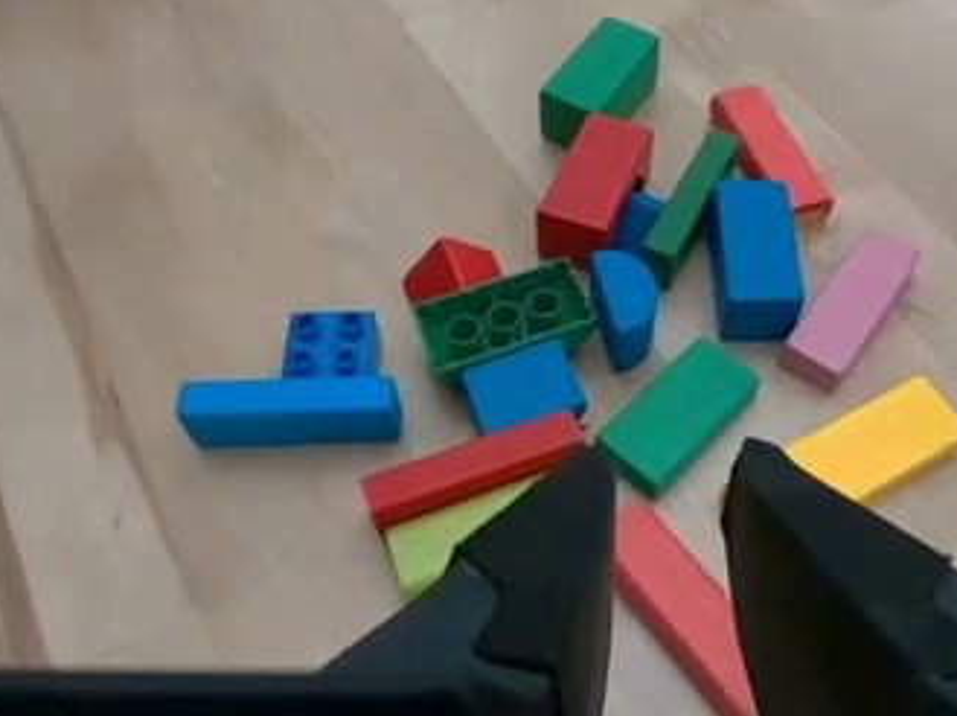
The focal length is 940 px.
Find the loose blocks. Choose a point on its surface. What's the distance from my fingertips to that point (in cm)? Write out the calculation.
Where the fingertips would meet: at (681, 471), depth ≈ 10.9 cm
Loose blocks: at (615, 292), depth ≈ 35.3 cm
Forward = object depth - fingertip depth = 35.3 - 10.9 = 24.4 cm
Right of the fingertips ≈ -0.1 cm
Down from the fingertips ≈ -2.5 cm
Distance = sqrt(forward^2 + right^2 + down^2) = sqrt(24.4^2 + (-0.1)^2 + (-2.5)^2) = 24.5 cm
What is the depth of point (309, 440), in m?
0.340
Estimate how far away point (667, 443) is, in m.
0.337
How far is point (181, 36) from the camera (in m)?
0.476
